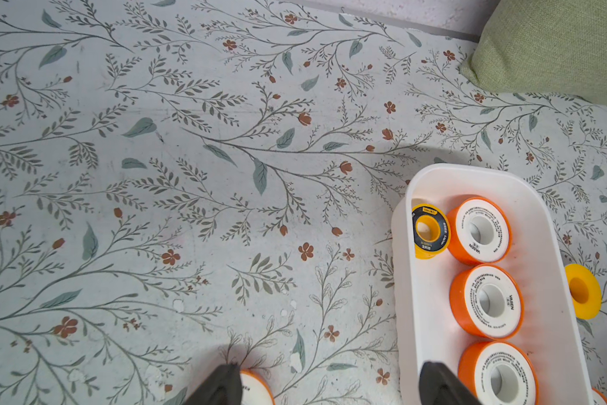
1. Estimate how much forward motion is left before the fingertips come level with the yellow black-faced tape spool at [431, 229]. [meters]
0.222 meters
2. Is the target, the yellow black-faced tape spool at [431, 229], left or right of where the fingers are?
Right
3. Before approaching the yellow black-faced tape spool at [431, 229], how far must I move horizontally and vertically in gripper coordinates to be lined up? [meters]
0.104 meters right; 0.073 meters down
